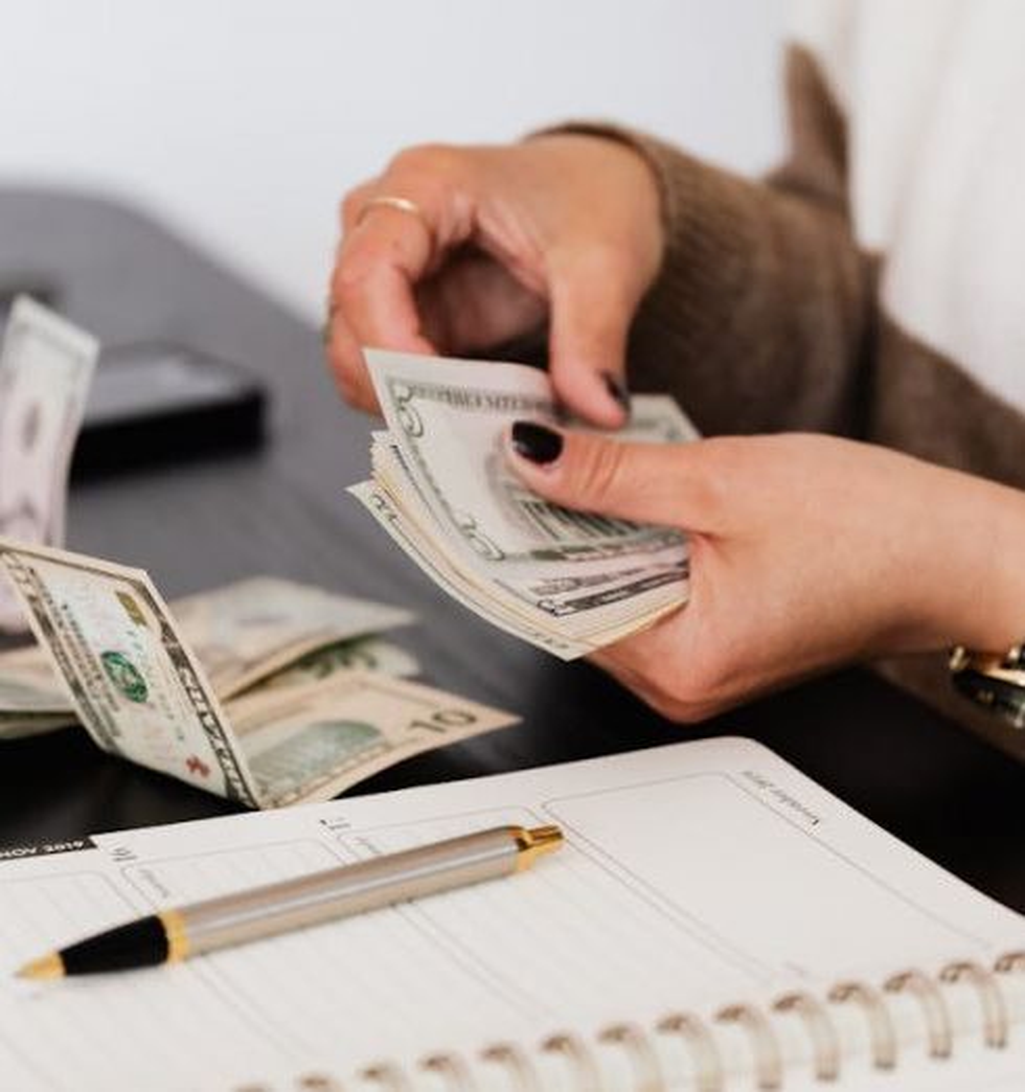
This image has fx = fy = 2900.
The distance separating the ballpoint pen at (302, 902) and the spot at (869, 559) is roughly 198mm.
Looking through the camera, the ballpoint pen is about 681mm away.
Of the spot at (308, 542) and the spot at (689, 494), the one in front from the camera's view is the spot at (689, 494).
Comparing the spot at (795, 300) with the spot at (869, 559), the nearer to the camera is the spot at (869, 559).
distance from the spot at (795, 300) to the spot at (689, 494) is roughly 243mm
